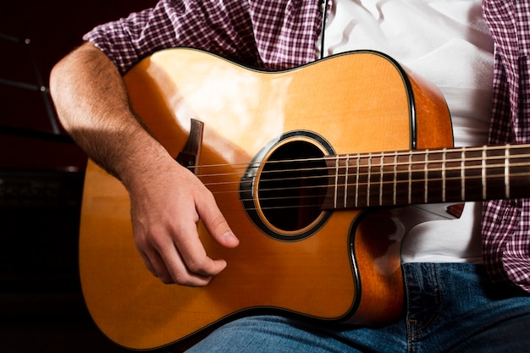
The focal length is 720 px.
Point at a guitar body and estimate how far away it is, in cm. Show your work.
Position in the image: (267, 239)
Edge pixels: (87, 305), (430, 86)
Size in pixels = sqrt((430 - 87)**2 + (305 - 86)**2) = 407 px
Physical size ~ 50.5 cm
Depth = focal length * physical size / size in pixels = 720 * 50.5 / 407 = 89.3 cm
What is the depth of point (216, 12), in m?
1.098
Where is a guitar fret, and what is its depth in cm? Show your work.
Position in the image: (507, 172)
Edge pixels: (507, 145), (507, 198)
Size in pixels = 198 - 145 = 53 px
Physical size ~ 5.3 cm
Depth = focal length * physical size / size in pixels = 720 * 5.3 / 53 = 72.0 cm
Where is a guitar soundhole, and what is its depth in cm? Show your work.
Position in the image: (288, 186)
Edge pixels: (273, 237), (303, 131)
Size in pixels = sqrt((303 - 273)**2 + (237 - 131)**2) = 110 px
Physical size ~ 13.6 cm
Depth = focal length * physical size / size in pixels = 720 * 13.6 / 110 = 89.0 cm
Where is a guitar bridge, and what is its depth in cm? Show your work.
Position in the image: (192, 146)
Edge pixels: (187, 168), (198, 120)
Size in pixels = sqrt((198 - 187)**2 + (168 - 120)**2) = 49 px
Physical size ~ 6.5 cm
Depth = focal length * physical size / size in pixels = 720 * 6.5 / 49 = 95.5 cm
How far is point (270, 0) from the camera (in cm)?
105.2
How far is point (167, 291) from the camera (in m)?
0.956
